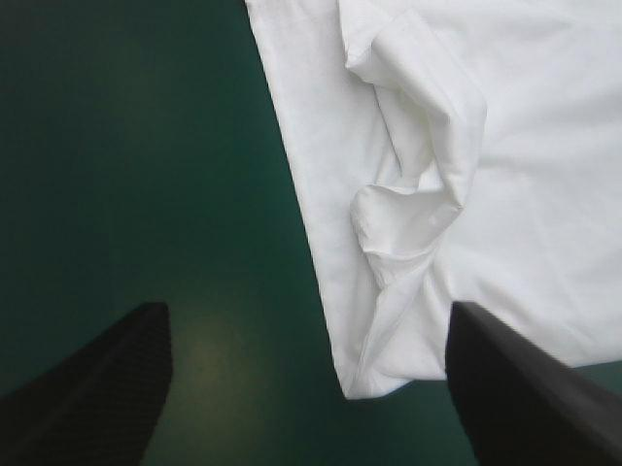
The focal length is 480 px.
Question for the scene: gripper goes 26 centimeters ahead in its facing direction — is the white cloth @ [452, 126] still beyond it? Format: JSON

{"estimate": false}

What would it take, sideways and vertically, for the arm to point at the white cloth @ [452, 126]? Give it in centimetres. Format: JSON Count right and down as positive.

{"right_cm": 8.7, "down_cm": -1.6}

